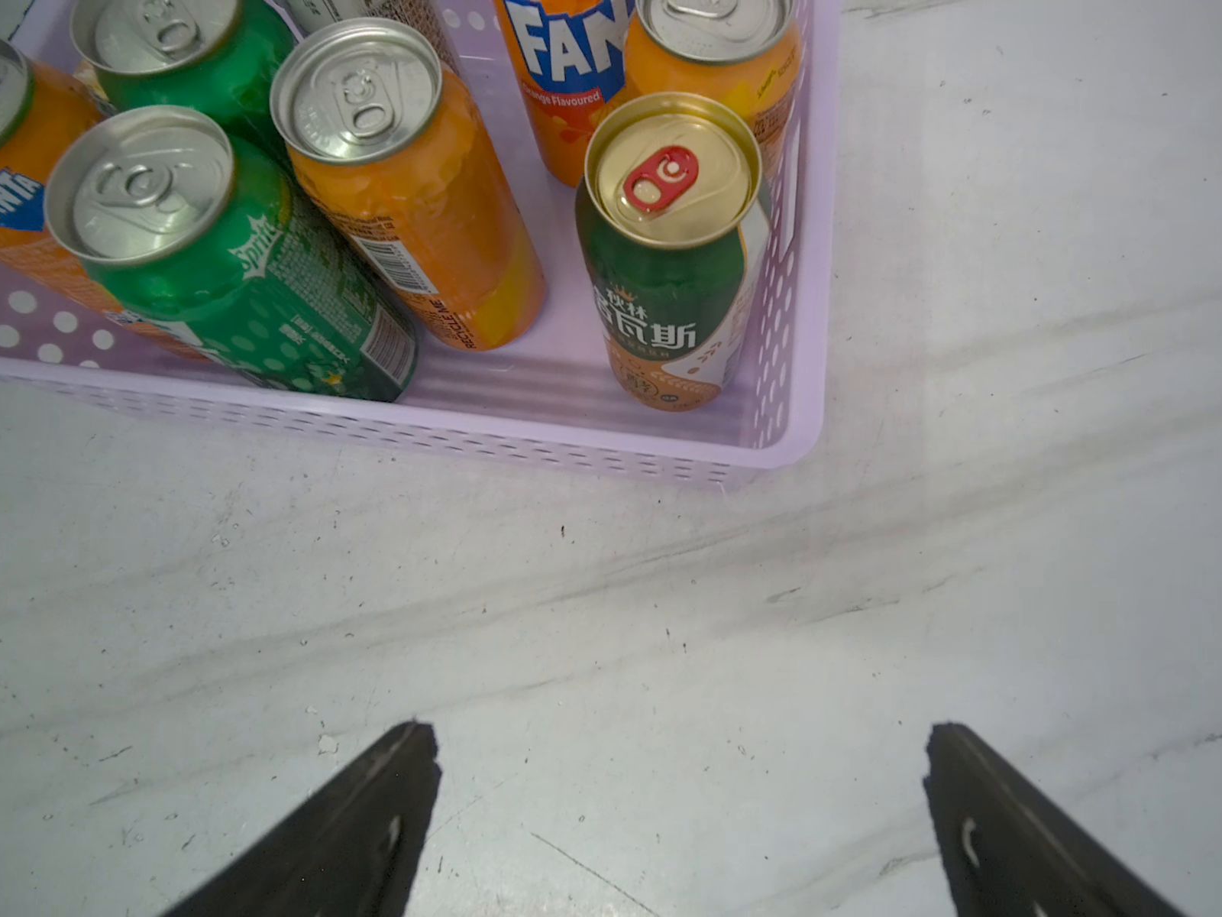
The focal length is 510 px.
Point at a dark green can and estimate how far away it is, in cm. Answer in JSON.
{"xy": [179, 215], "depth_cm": 15.5}
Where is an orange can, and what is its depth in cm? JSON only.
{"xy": [377, 119], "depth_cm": 16.2}
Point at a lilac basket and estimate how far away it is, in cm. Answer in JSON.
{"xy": [530, 403], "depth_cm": 26.1}
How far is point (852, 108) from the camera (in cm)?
31.1
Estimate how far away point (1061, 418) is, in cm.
26.1
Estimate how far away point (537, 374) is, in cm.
26.4
